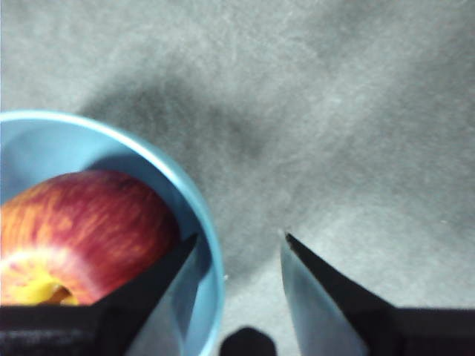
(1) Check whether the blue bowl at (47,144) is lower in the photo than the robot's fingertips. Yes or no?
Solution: No.
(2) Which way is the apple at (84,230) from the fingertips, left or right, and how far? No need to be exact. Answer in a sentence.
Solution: The left/right gap between the gripper fingers and the apple at (84,230) measures 5 cm to the left.
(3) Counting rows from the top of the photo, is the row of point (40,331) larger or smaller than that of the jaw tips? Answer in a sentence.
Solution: The row number is larger for point (40,331).
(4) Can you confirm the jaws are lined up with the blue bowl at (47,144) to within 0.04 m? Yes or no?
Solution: no
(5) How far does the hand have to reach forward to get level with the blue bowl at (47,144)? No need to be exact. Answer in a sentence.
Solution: Looking down the gripper's axis, the fingertips are behind the blue bowl at (47,144) by 2 cm.
